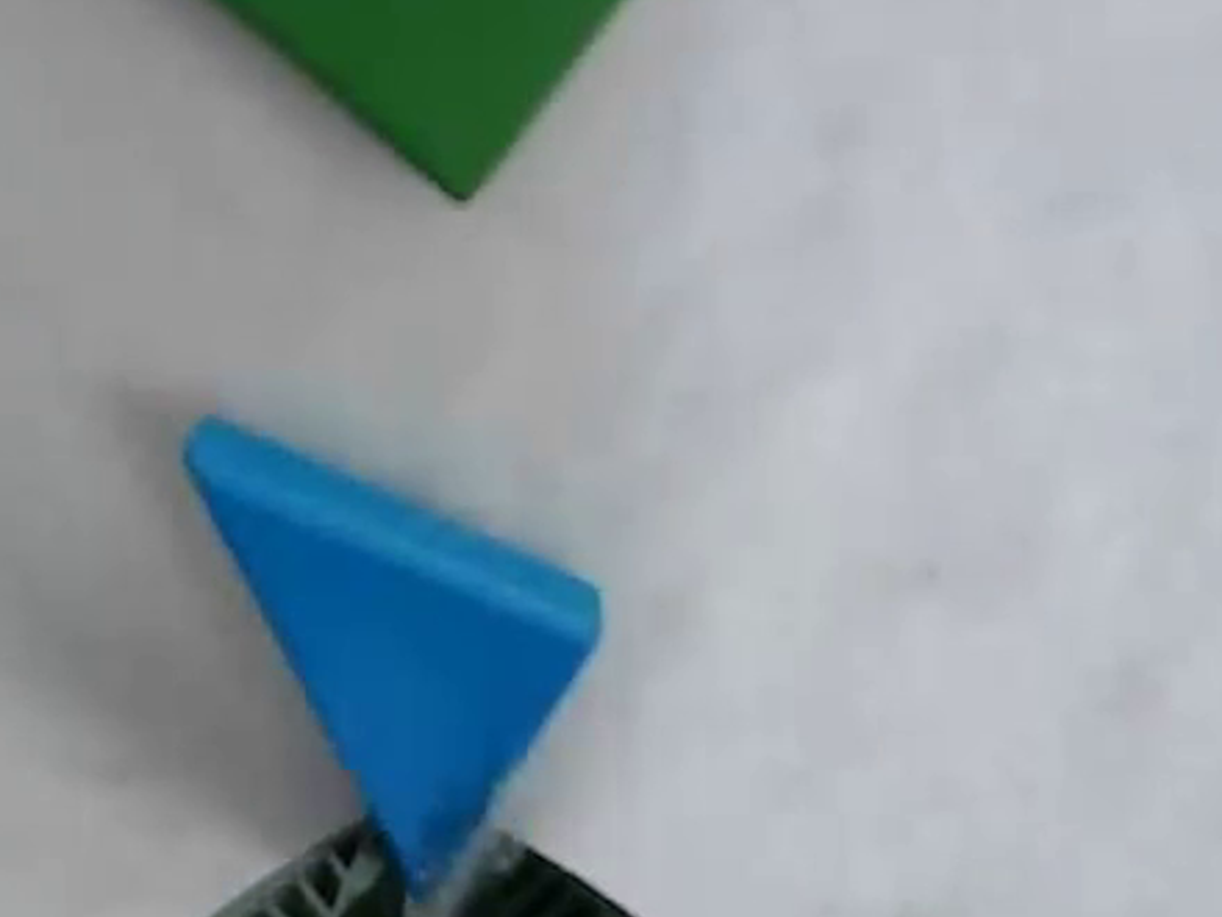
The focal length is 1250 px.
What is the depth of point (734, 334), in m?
0.09
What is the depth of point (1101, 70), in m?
0.09
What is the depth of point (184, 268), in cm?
9.3
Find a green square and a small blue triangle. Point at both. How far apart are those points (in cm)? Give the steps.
Green square: pixel (442, 59), depth: about 7.8 cm
Small blue triangle: pixel (431, 637), depth: about 9.7 cm
Difference across the image: about 3.6 cm
Depth difference = 9.7 - 7.8 = 1.9 cm
Straight-line distance = sqrt(difference across the image^2 + depth difference^2) = sqrt(3.6^2 + 1.9^2) = 4.1 cm
